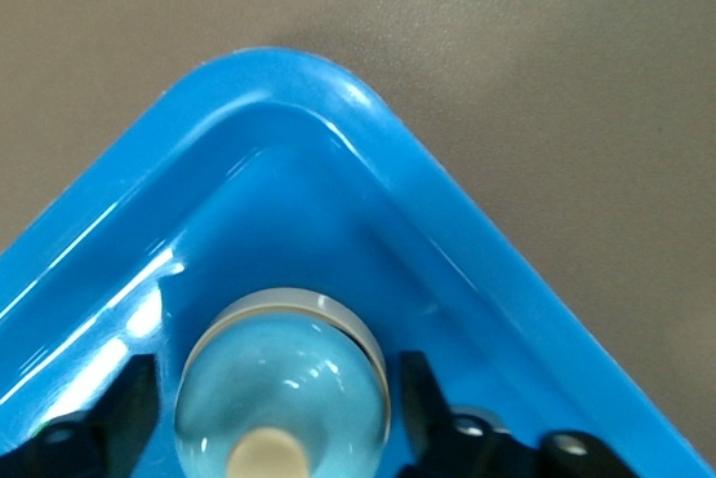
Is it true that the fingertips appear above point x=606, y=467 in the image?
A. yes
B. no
A
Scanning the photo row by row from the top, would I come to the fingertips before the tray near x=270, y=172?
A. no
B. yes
A
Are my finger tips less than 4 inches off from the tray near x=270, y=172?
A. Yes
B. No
A
